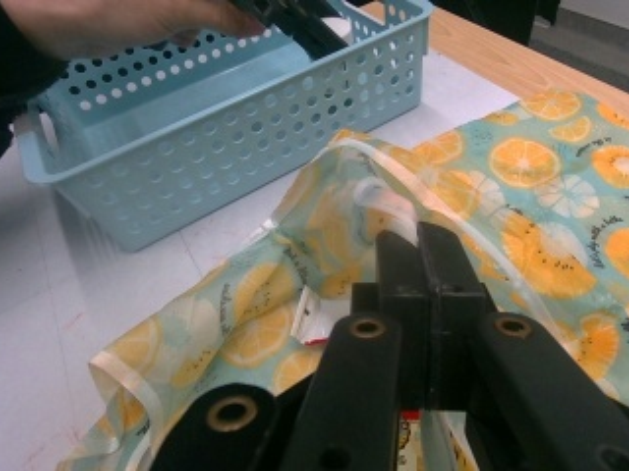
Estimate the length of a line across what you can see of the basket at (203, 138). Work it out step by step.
Real span: about 28.1 cm
Edges: (25, 175), (421, 79)
Span in pixels = sqrt((421 - 25)^2 + (175 - 79)^2) = 407 px
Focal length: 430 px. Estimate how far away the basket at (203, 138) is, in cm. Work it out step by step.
Distance from the camera = focal length * real span / span in pixels = 430 * 28.1 / 407 = 29.7 cm
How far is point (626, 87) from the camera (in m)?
1.441
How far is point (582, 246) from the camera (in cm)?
26.5
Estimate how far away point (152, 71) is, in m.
0.416
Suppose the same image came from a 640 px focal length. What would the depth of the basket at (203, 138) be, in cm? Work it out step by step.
Distance from the camera = focal length * real span / span in pixels = 640 * 28.1 / 407 = 44.2 cm
